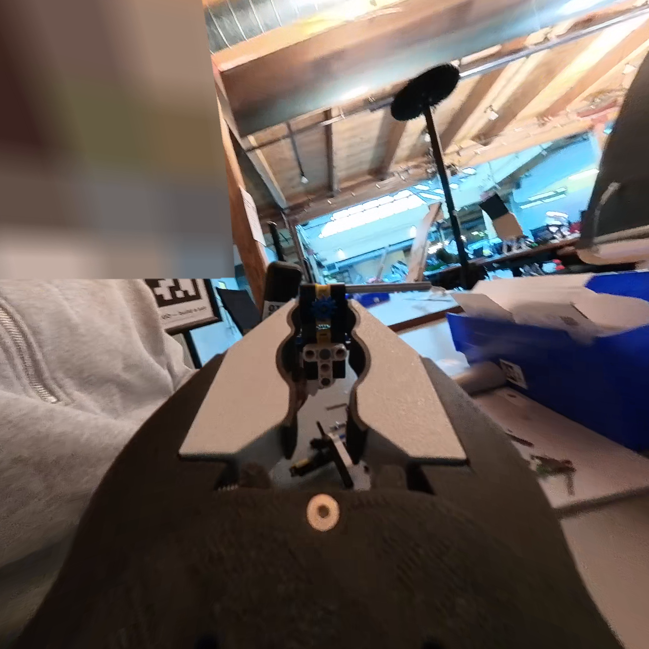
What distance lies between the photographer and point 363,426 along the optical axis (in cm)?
7.1

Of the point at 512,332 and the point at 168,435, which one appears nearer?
the point at 168,435

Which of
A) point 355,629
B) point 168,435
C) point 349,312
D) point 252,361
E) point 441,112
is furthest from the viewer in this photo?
point 441,112

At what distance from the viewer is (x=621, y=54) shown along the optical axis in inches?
159.10

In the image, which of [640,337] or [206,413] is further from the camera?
[640,337]

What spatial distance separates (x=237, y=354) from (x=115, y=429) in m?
0.231

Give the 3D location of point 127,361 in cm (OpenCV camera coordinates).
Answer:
(-21.2, 4.0, 29.4)

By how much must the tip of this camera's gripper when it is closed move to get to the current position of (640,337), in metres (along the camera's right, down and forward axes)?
(0.229, 0.024, 0.045)

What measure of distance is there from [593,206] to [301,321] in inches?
21.17

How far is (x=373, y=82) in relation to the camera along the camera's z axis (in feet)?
7.537

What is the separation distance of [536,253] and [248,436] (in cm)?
297.9

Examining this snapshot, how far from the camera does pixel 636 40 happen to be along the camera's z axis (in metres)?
3.849

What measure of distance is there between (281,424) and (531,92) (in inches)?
275.71

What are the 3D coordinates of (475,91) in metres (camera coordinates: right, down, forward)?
(2.377, -3.679, 4.298)

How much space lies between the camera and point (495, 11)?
6.859ft

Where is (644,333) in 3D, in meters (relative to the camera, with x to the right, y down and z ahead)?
(0.231, 0.006, 0.197)

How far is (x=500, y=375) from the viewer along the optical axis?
0.365 m

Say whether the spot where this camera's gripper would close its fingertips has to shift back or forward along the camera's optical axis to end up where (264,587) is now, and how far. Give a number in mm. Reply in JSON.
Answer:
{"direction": "back", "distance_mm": 111}

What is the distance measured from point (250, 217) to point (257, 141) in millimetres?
2354

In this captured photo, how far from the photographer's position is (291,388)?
81 mm

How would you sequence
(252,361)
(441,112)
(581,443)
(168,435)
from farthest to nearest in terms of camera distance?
(441,112)
(581,443)
(252,361)
(168,435)

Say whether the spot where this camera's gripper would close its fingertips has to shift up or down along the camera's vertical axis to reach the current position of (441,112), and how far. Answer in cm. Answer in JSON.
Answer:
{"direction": "up", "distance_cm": 359.2}

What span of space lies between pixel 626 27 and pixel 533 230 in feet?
8.640

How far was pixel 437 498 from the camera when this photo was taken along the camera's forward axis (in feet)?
0.180

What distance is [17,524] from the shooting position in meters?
0.173

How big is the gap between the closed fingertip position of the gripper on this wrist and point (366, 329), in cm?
5.1

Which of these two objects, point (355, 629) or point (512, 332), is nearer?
point (355, 629)
